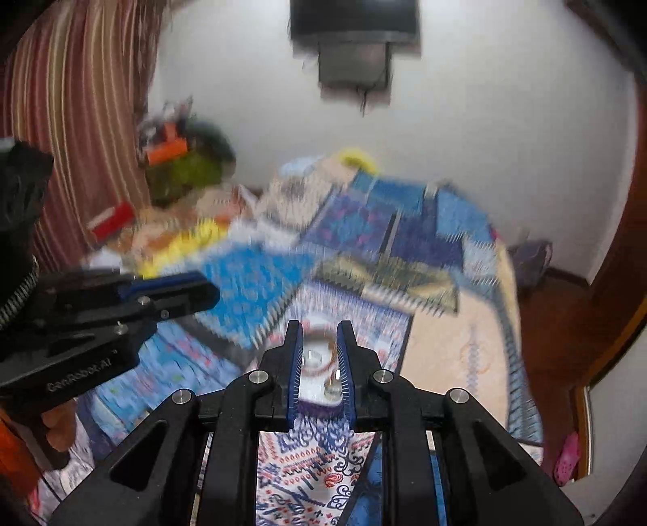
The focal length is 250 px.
(1) The point at (274, 57) is how far from the camera (cm)? Answer in JSON.
Solution: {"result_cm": 115.7}
(2) Estimate the camera's range to the white jewelry holder at (317, 382). (in cm) Answer in JSON.
Solution: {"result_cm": 23.6}
(3) Give me the depth of the point at (268, 182). (in cm) Answer in JSON.
Solution: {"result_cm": 172.0}
(4) Which has the larger depth value, the point at (217, 107) or the point at (286, 172)? Answer in JSON.
Solution: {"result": "point at (217, 107)"}
